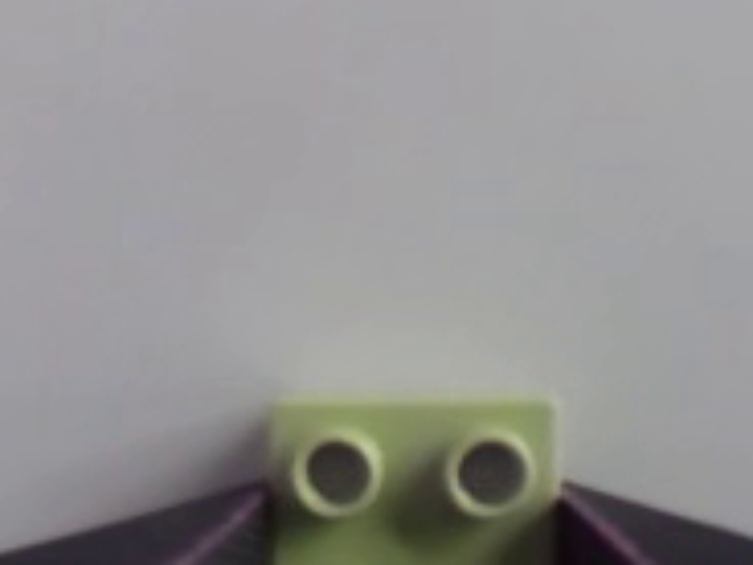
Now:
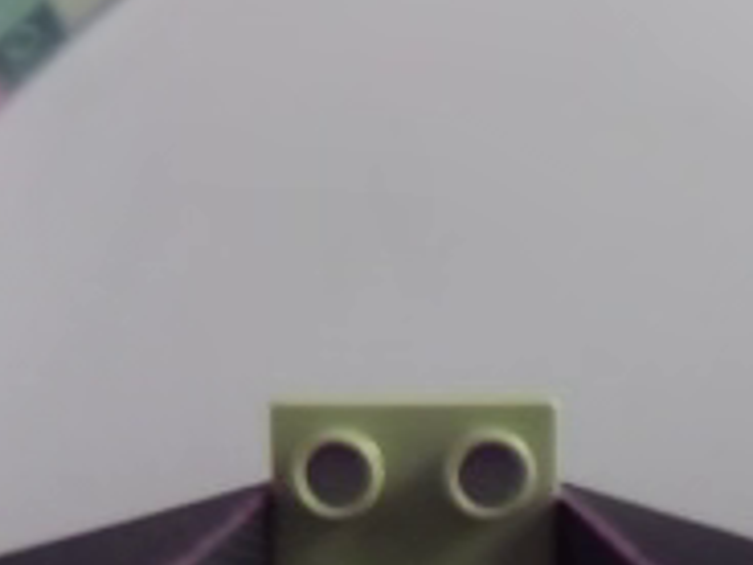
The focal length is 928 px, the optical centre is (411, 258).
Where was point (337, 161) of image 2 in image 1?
[39, 15]
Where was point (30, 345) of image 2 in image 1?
out of view
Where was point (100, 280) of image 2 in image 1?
out of view
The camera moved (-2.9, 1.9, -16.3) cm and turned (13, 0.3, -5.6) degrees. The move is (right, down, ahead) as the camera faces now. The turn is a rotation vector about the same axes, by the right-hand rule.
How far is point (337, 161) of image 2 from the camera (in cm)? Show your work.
Same point in image 1: (39, 15)
Lens distortion: too large to triangulate
Depth ~ 29.3 cm
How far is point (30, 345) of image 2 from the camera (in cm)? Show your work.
Same point in image 1: out of view, so can't triangulate
Depth ~ 27.4 cm
